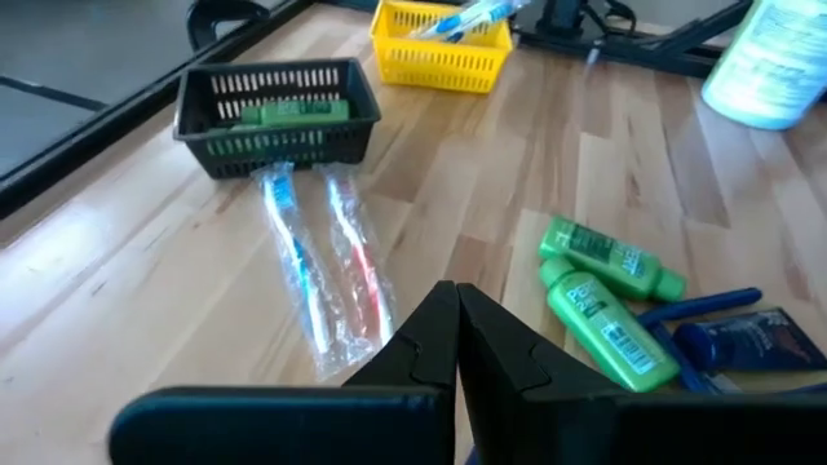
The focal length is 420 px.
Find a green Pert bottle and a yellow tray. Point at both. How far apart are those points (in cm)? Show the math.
Green Pert bottle: at (633, 359), depth ~ 23.6 cm
Yellow tray: at (455, 66), depth ~ 45.6 cm
Difference across the image ~ 26.8 cm
Depth difference = 45.6 - 23.6 = 22.0 cm
Distance = sqrt(difference across the image**2 + depth difference**2) = sqrt(26.8**2 + 22.0**2) = 34.7 cm
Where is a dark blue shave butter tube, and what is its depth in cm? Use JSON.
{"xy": [753, 341], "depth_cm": 25.6}
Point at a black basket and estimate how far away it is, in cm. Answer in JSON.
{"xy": [222, 88], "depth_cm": 38.4}
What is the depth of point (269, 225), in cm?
31.9
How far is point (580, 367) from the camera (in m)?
0.064
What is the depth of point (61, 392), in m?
0.224
